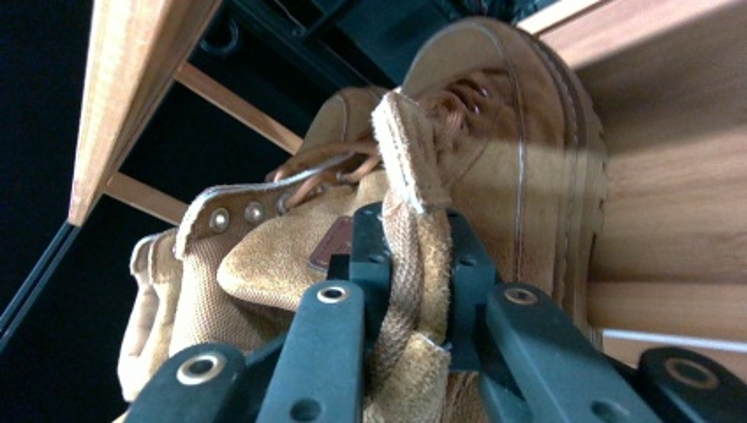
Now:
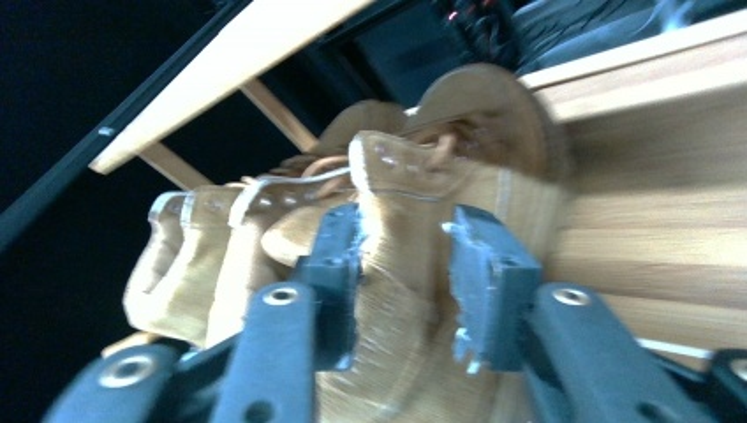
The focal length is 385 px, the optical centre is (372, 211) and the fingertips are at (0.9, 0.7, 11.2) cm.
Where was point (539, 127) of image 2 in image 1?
[554, 78]
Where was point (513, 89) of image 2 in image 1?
[514, 37]
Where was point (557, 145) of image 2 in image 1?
[575, 100]
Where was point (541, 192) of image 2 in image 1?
[570, 161]
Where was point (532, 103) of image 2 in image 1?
[540, 50]
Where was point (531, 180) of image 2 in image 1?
[555, 148]
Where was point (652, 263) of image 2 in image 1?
[730, 233]
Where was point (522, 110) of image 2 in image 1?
[529, 60]
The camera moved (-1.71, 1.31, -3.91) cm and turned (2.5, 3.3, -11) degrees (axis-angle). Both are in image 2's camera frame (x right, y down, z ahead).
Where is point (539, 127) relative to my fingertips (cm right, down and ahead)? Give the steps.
Same point in image 1: (554, 78)
Lens distortion: small, but the shift is too small to rely on once the turn is undone
Depth by eye ≈ 22.5 cm
Right of the camera = (x − centre x) × depth ÷ focal length = (539 − 372) × 22.5 ÷ 385 = 9.8 cm
Down from the camera = (y − centre y) × depth ÷ focal length = (127 − 211) × 22.5 ÷ 385 = -4.9 cm
From the fingertips = (right, down, depth) − fingertips = (9.8, -4.9, 22.5) − (0.9, 0.7, 11.2) = (8.9, -5.6, 11.3) cm
Is that point where the fingertips would close? no
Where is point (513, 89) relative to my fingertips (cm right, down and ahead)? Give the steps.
Same point in image 1: (514, 37)
Lens distortion: small
With the camera's turn undone = (514, 37) rotated by (-2.5, -3.3, 11) degrees = (515, 87)
Shift in x = 515 − 513 = 2 px, too small to triangulate
Depth by eye ≈ 23.5 cm
Right of the camera = (x − centre x) × depth ÷ focal length = (513 − 372) × 23.5 ÷ 385 = 8.6 cm
Down from the camera = (y − centre y) × depth ÷ focal length = (89 − 211) × 23.5 ÷ 385 = -7.4 cm
From the fingertips = (right, down, depth) − fingertips = (8.6, -7.4, 23.5) − (0.9, 0.7, 11.2) = (7.7, -8.1, 12.3) cm
Is that point where the fingertips would close? no
